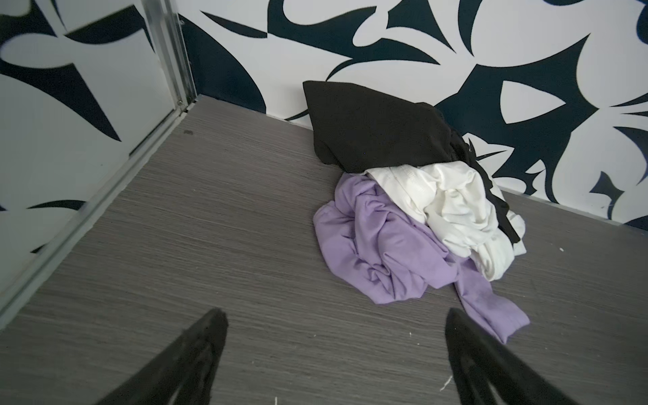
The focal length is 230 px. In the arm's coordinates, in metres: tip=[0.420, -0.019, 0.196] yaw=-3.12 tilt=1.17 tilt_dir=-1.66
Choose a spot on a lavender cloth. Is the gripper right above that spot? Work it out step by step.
Lavender cloth: pixel (383, 252)
Where the gripper would land: (284, 369)
Error right in the picture ≈ 0.097 m
Error up in the picture ≈ 0.101 m
Picture right, in the arm's axes = (cos(yaw), sin(yaw)) = (cos(-3.12), sin(-3.12)) = (-1.000, -0.022)
Picture up, in the arm's axes = (-sin(yaw), cos(yaw)) = (0.022, -1.000)
Move = error right · picture right + error up · picture up = 0.097 · (-1.000, -0.022) + 0.101 · (0.022, -1.000) = (-0.095, -0.103) m
Target = tip + move = (0.420, -0.019) + (-0.095, -0.103) = (0.325, -0.122) m
Length of the move = √((-0.095)² + (-0.103)²) = 0.140 m
Lined up (within 0.02 m)? 0.140 ≥ 0.02, so no
